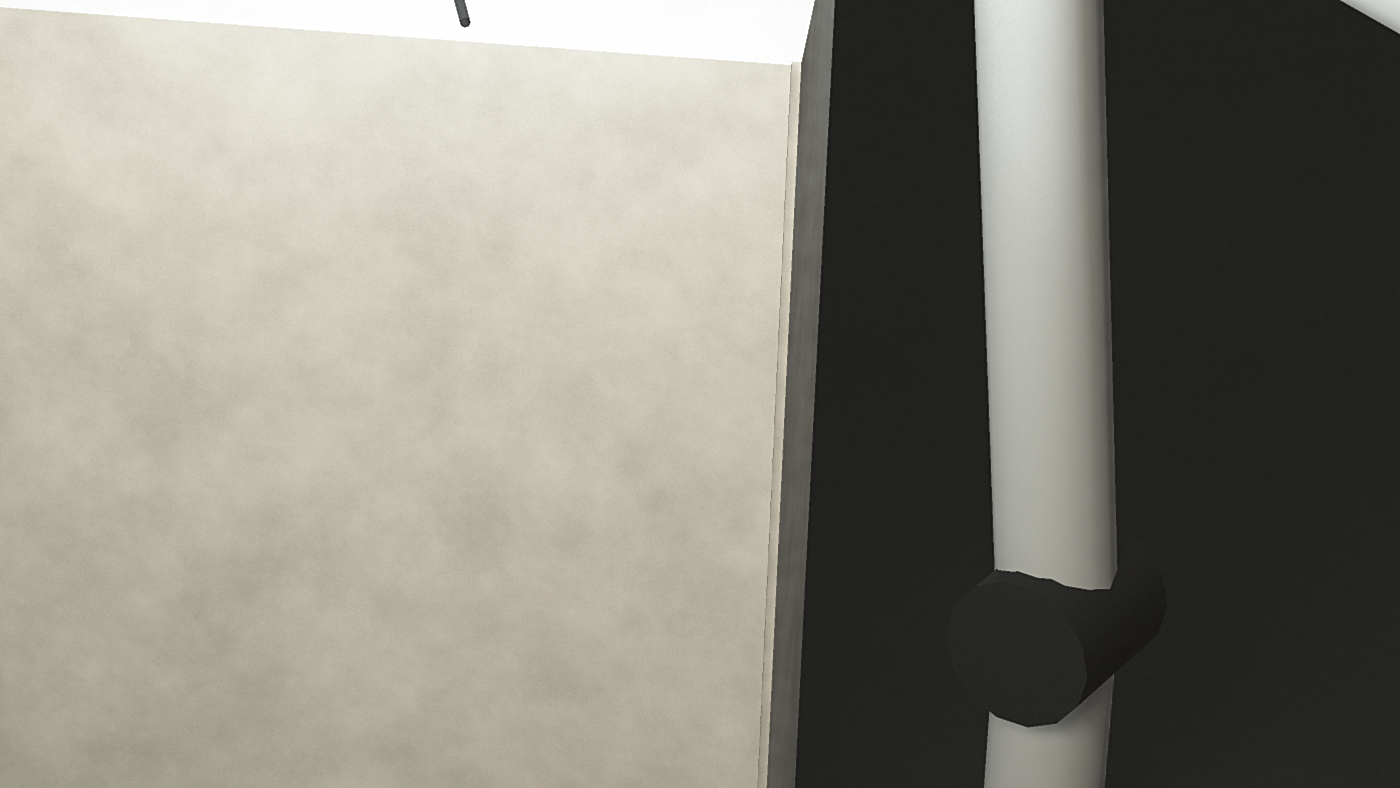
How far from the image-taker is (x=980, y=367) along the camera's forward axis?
11.819 ft

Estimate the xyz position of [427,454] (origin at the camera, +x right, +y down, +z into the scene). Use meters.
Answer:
(-0.145, 0.032, 2.606)

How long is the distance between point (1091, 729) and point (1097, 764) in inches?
1.15

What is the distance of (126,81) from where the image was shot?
8.280 ft

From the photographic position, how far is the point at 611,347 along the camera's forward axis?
2.56m

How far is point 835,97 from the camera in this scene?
402.7cm

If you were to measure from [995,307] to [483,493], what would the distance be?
0.34 meters

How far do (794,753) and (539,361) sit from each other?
18.35 inches

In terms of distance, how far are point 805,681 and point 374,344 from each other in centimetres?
69.5

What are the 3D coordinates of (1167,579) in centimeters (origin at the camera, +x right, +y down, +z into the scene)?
(31.8, 12.6, 333.1)

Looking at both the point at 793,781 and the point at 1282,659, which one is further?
the point at 1282,659

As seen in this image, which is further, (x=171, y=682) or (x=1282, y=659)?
(x=1282, y=659)

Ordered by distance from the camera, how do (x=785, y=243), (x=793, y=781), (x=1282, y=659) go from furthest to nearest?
(x=1282, y=659) → (x=793, y=781) → (x=785, y=243)

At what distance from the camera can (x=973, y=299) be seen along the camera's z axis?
12.147ft

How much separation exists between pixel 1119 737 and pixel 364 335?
76.5 cm

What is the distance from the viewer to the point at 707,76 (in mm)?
2488

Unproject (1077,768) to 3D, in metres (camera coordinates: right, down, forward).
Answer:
(0.223, 0.221, 2.892)

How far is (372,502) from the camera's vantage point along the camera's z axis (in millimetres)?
2623

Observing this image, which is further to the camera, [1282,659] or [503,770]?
[1282,659]

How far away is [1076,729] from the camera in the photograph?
2.88 m

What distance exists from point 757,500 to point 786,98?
0.767 ft

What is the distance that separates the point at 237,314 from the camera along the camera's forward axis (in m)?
2.58

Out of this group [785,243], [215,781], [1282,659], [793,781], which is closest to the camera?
[785,243]
